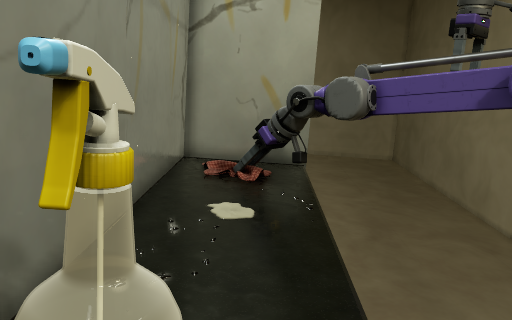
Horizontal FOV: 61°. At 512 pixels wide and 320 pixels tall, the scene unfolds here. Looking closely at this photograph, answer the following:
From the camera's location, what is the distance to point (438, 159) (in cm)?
501.3

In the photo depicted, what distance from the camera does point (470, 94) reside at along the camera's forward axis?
0.711 meters

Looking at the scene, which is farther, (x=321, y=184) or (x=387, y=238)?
(x=321, y=184)

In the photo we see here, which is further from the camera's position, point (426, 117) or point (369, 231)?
point (426, 117)

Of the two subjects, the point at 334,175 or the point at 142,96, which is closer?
the point at 142,96

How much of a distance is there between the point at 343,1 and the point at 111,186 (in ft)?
21.978

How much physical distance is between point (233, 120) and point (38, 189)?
0.780m

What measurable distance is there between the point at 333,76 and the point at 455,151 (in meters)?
2.490

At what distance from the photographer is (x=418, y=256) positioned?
2982 mm

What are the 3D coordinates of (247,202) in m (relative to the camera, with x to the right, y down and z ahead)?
(-0.016, 0.079, 0.811)

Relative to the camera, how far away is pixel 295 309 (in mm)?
446

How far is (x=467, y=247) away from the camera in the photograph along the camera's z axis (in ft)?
10.568

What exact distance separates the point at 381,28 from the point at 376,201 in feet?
10.604

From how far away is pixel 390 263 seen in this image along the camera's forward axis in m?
2.831

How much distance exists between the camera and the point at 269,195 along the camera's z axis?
869mm

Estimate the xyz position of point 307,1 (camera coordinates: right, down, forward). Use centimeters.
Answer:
(13.2, -40.6, 111.5)

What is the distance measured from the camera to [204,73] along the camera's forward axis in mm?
1156

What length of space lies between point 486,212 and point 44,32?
4175mm

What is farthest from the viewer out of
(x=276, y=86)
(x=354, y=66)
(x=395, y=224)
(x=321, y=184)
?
(x=354, y=66)

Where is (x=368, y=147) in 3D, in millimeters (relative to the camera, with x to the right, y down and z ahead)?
(1749, -194, 6764)

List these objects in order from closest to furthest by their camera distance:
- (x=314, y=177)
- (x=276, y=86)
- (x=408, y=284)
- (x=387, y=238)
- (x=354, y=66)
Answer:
(x=276, y=86) → (x=408, y=284) → (x=387, y=238) → (x=314, y=177) → (x=354, y=66)

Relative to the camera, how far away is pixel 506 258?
305.9 centimetres

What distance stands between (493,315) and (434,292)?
12.18 inches
